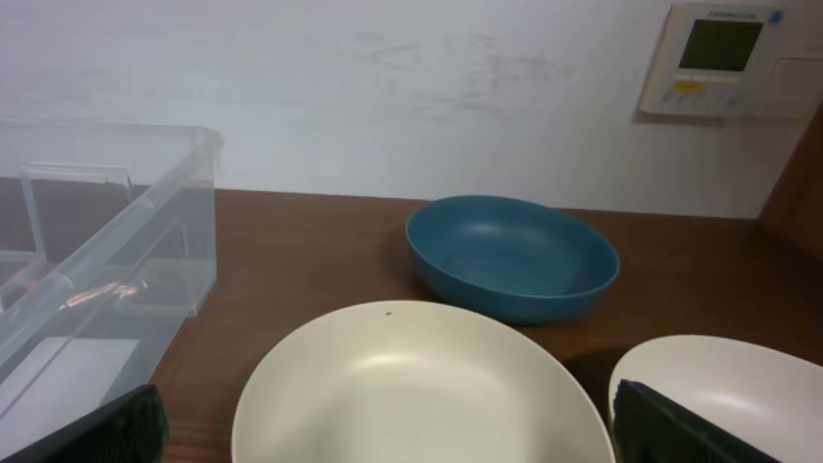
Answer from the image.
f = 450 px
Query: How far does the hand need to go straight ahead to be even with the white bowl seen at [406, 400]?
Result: 6.6 inches.
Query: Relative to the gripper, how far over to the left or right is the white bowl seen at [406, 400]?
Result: Right by 0.7 inches.
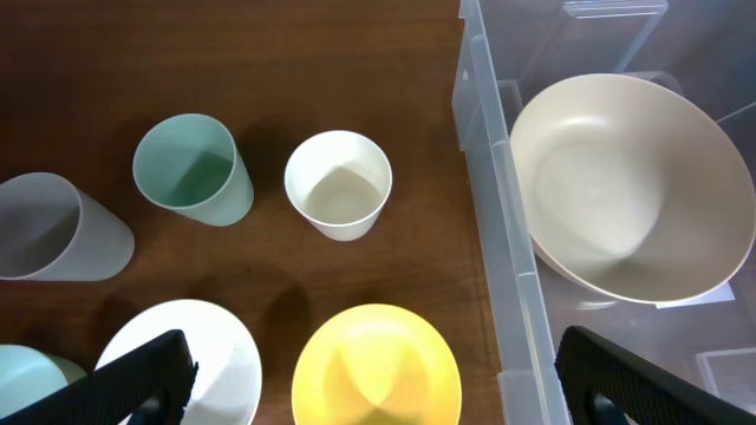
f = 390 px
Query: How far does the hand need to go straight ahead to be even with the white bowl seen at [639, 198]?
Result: 10.4 inches.
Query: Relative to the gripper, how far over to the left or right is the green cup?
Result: Left by 6.6 inches.
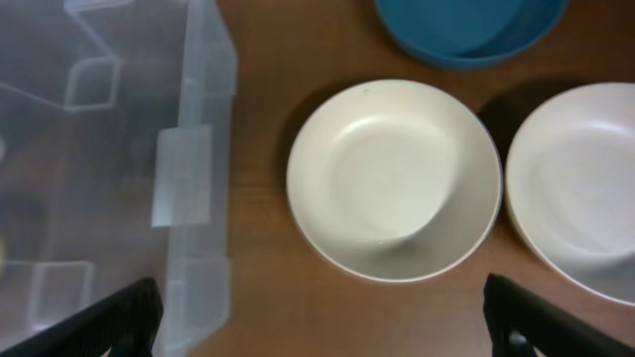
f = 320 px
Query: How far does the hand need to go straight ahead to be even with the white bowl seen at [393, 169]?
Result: 10.4 inches.
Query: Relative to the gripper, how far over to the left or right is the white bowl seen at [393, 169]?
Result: Right by 3.4 inches.
